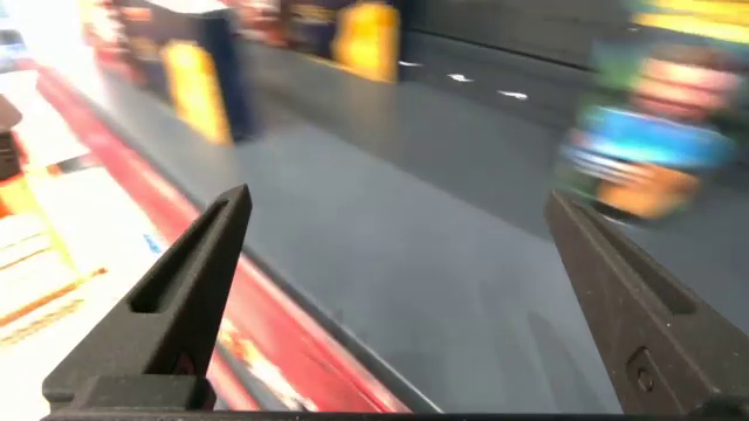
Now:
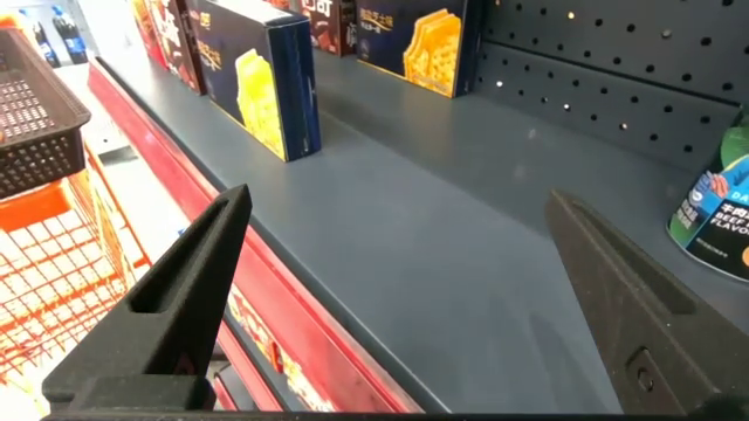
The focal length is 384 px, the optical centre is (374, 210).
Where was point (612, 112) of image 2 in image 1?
[530, 93]
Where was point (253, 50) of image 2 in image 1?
[192, 42]
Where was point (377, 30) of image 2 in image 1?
[318, 24]
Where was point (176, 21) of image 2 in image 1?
[116, 18]
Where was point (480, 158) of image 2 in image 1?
[410, 137]
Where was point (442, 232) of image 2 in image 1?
[370, 201]
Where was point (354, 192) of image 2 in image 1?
[291, 171]
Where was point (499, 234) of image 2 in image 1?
[421, 201]
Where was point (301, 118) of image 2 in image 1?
[239, 106]
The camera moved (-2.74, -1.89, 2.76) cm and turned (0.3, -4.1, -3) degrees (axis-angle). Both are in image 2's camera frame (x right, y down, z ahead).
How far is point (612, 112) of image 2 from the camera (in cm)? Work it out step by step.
In image 1: (530, 93)
Lens distortion: small
Without the rotation = (530, 93) rotated by (-0.3, 4.1, 3) degrees = (569, 101)
Shift in x = 569 - 612 = -43 px
Pixels from centre = 569 - 374 = 195 px
Depth = (focal length * move right - pixels from centre * move ahead) / shift = (384 * (-2.74) - 195 * 2.76) / (-43) = (-1052.16 - 538.2) / (-43) = -1590.36 / (-43) = 37.0 cm
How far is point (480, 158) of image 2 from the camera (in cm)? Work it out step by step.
In image 1: (410, 137)
Lens distortion: small
Without the rotation = (410, 137) rotated by (-0.3, 4.1, 3) degrees = (442, 141)
Shift in x = 442 - 480 = -38 px
Pixels from centre = 442 - 374 = 68 px
Depth = (focal length * move right - pixels from centre * move ahead) / shift = (384 * (-2.74) - 68 * 2.76) / (-38) = (-1052.16 - 187.68) / (-38) = -1239.84 / (-38) = 32.6 cm
